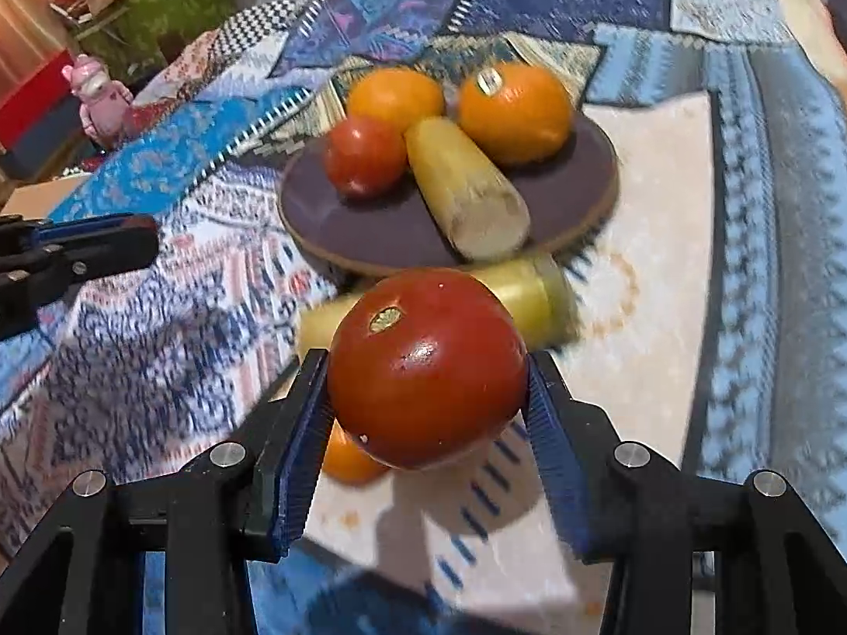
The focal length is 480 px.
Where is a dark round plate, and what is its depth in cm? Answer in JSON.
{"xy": [384, 235], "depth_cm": 24.8}
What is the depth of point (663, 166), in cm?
23.7
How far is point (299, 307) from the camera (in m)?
0.232
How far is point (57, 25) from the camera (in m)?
1.204
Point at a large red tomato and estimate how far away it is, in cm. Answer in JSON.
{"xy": [428, 358], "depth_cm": 9.5}
